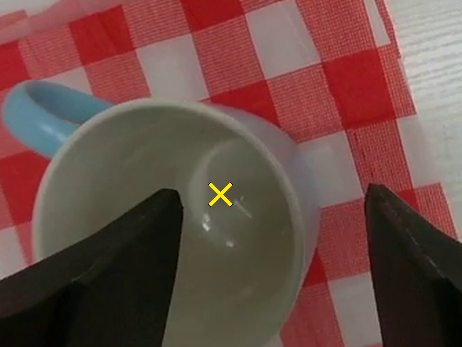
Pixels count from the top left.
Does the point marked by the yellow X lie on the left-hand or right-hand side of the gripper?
Left, judging by the image.
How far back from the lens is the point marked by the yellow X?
I'd say 254 mm.
